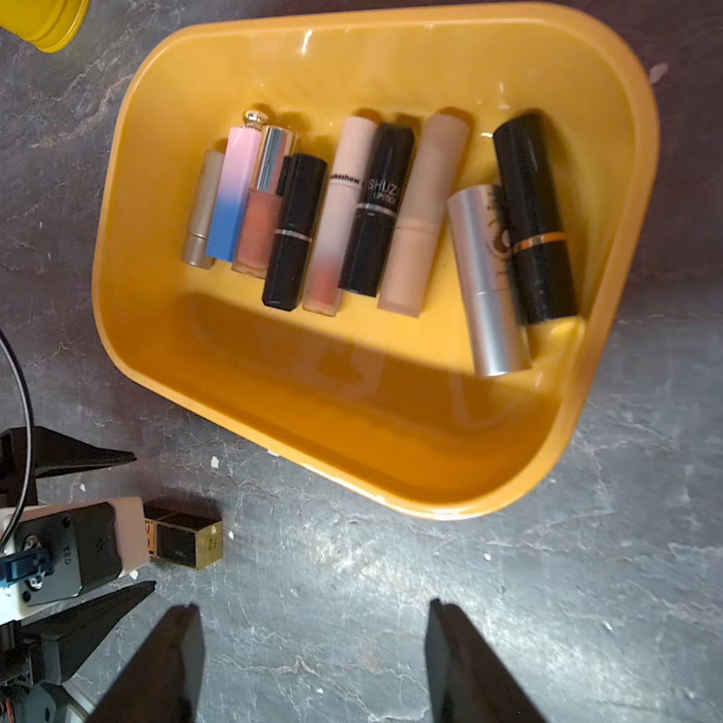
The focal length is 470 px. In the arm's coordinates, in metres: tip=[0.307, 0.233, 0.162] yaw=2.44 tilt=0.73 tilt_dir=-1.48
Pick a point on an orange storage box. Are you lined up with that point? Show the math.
Orange storage box: at (372, 419)
Where the gripper would land if lowered straight down: (439, 525)
Error right in the image ≈ -0.052 m
Error up in the image ≈ 0.028 m
Image right, in the arm's axes = (cos(yaw), sin(yaw)) = (cos(2.44), sin(2.44)) = (-0.764, 0.645)
Image up, in the arm's axes = (-sin(yaw), cos(yaw)) = (-0.645, -0.764)
Move = error right × image right + error up × image up = -0.052 × (-0.764, 0.645) + 0.028 × (-0.645, -0.764) = (0.022, -0.055) m
Target = tip + move = (0.307, 0.233) + (0.022, -0.055) = (0.329, 0.178) m
Length of the move = √(0.022² + (-0.055)²) = 0.059 m
Lined up (within 0.02 m)? 0.059 ≥ 0.02, so no
